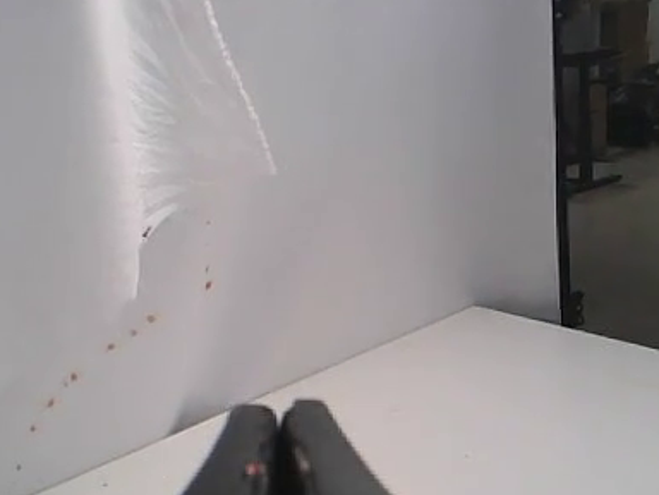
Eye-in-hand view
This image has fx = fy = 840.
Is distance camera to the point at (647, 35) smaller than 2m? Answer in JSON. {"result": false}
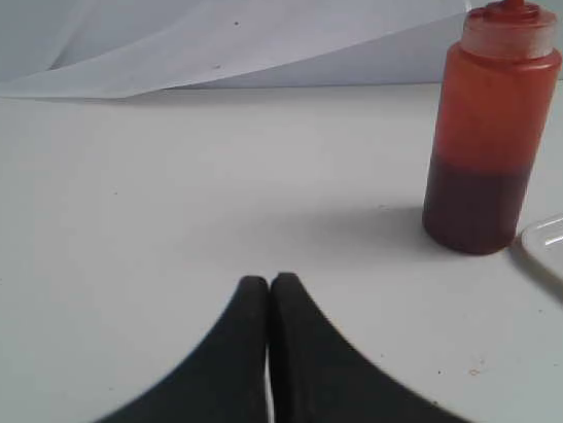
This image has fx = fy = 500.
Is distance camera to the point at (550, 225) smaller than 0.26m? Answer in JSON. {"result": false}
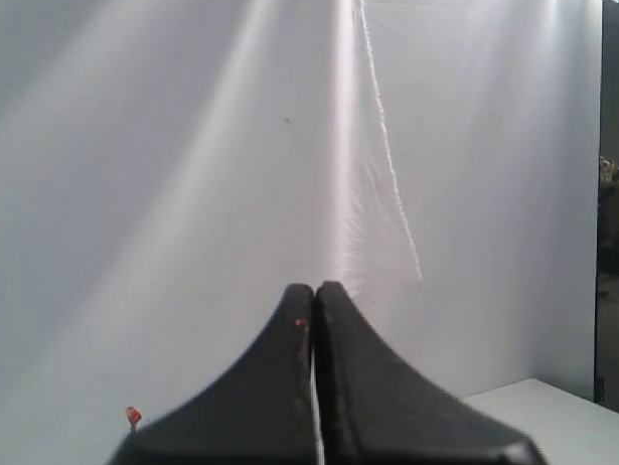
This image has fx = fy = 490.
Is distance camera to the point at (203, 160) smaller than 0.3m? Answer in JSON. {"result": false}
